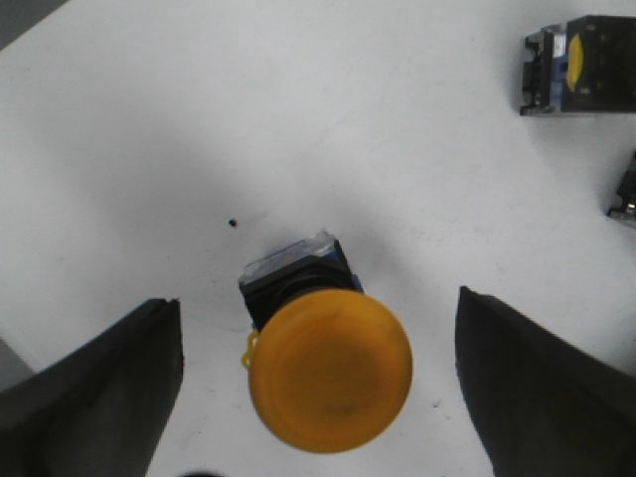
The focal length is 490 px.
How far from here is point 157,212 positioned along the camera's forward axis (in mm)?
173

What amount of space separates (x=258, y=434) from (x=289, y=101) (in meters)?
0.128

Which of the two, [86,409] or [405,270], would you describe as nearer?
[86,409]

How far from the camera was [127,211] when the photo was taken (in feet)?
0.563

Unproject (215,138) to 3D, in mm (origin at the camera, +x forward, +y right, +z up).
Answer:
(172, -37, 28)

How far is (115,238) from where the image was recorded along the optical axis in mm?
172

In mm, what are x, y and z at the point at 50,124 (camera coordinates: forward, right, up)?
(164, -90, 31)

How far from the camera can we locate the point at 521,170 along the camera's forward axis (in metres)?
0.192

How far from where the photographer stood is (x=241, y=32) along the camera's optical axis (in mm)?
169

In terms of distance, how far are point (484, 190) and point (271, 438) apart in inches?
5.05

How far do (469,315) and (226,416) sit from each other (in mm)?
116

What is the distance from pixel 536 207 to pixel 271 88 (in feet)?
0.372

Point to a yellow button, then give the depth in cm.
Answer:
[330,371], 11.0 cm

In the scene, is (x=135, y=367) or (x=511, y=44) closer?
(x=135, y=367)

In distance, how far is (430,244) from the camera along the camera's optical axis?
0.191 m

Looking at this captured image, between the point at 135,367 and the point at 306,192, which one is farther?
the point at 306,192

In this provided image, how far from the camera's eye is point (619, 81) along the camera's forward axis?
14.9 cm

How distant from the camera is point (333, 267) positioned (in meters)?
0.155
